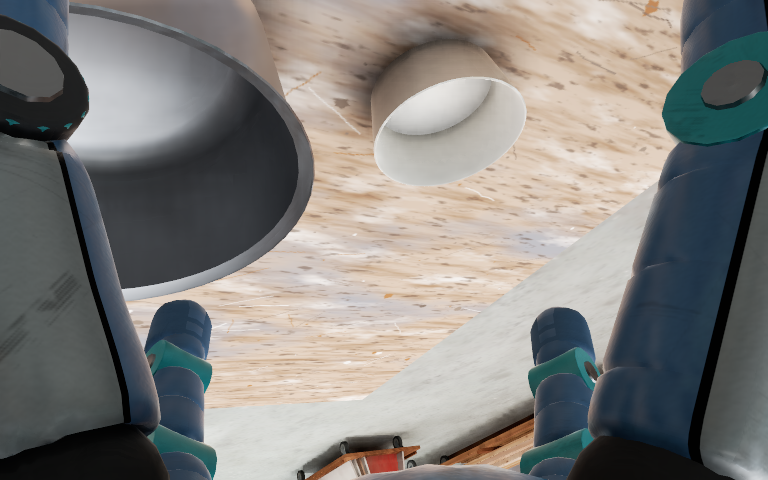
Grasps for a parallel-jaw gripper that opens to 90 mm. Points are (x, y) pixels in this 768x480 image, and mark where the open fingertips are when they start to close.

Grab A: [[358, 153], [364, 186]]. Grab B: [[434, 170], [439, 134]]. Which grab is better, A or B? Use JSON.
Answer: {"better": "B", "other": "misses"}

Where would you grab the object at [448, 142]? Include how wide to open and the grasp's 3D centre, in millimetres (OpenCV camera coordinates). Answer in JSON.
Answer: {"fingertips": [[475, 100], [535, 91]], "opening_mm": 51, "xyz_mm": [97, -114, 462]}

